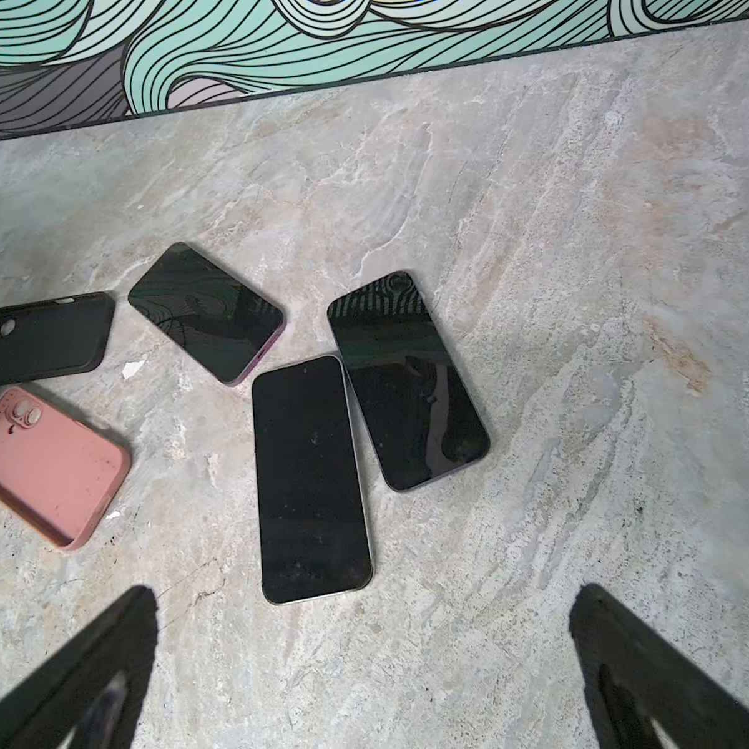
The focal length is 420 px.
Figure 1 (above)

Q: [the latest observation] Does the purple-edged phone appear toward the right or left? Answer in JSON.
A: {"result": "left"}
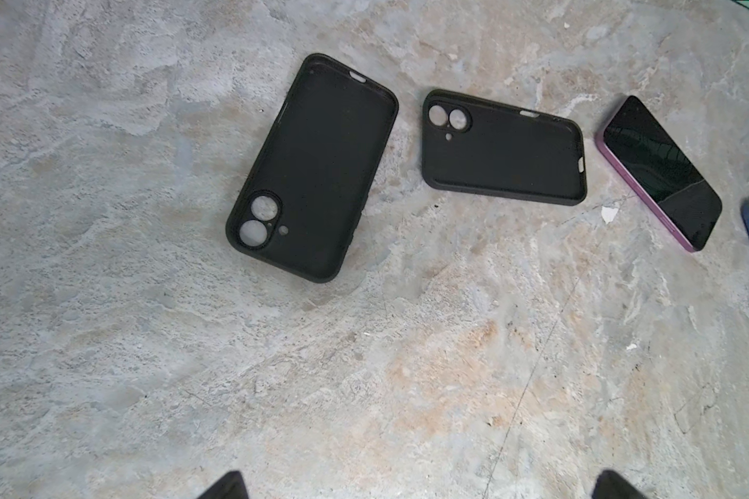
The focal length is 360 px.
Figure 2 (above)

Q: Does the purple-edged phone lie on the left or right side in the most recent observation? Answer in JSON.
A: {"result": "right"}
